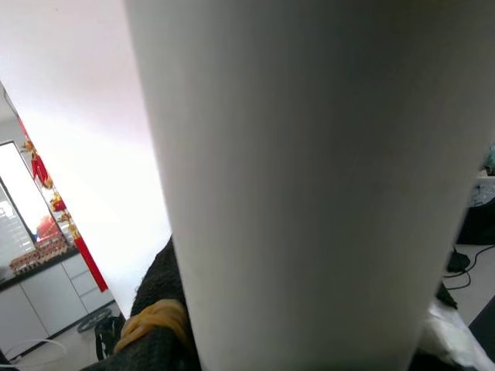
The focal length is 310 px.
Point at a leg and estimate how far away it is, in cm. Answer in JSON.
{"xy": [309, 186], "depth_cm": 4.9}
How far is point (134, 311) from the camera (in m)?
0.072
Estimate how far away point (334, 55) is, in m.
0.044
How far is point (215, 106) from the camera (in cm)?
4.5
